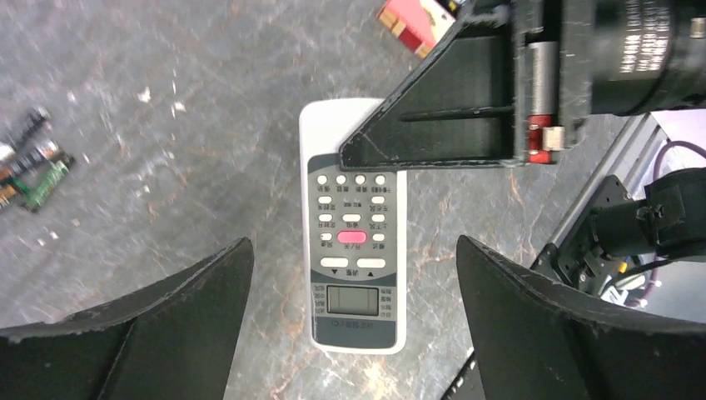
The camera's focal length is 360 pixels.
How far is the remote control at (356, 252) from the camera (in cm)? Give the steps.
Physical size ≈ 12.8 cm
Edges: (350, 98), (361, 353)
Size in the image = √((361 - 350)² + (353 - 98)²) = 255 px
Depth = focal length · physical size / size in the image = 360 · 12.8 / 255 = 18.1 cm
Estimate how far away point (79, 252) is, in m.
0.235
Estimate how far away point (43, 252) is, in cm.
22.8
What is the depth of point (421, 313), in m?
0.328
